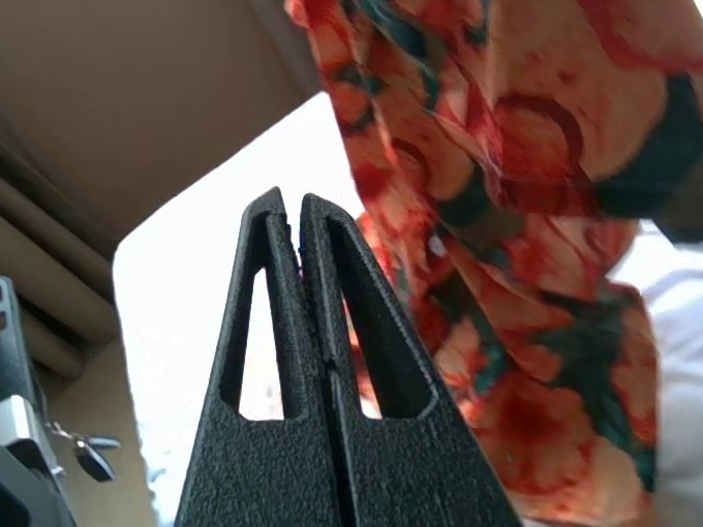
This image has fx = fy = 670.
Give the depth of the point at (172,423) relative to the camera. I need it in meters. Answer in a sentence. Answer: The z-distance from the camera to the point at (172,423) is 0.703m.
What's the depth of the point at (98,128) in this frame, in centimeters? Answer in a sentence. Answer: Measured from the camera, the point at (98,128) is 155.6cm away.
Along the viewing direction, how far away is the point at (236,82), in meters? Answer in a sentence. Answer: The estimated depth of the point at (236,82) from the camera is 1.718m.
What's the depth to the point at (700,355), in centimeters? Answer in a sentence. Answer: The z-distance from the camera to the point at (700,355) is 54.9cm.
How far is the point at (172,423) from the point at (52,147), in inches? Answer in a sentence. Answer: The distance separating the point at (172,423) and the point at (52,147) is roughly 41.8in.
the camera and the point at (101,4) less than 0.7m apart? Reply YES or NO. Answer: NO
